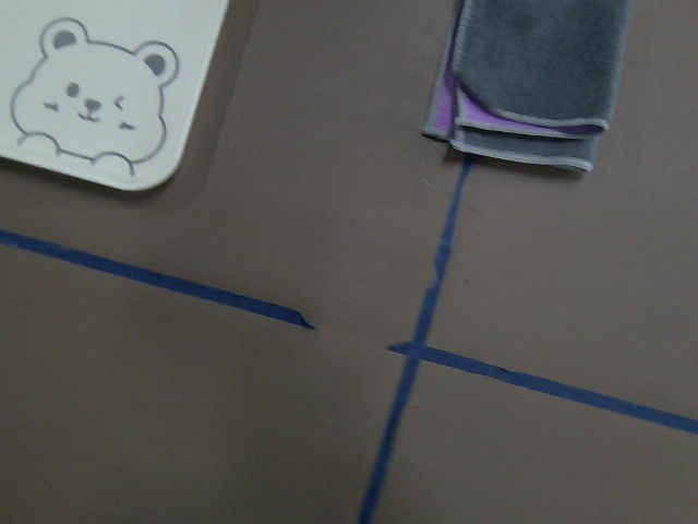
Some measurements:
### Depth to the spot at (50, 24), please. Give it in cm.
36.2 cm.

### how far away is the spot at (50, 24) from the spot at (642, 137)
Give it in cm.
43.3 cm.

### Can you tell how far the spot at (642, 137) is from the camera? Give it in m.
0.360 m.

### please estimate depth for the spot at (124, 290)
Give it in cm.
35.6 cm.

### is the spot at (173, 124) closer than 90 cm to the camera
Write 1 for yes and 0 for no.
1

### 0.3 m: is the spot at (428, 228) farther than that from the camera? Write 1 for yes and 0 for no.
1

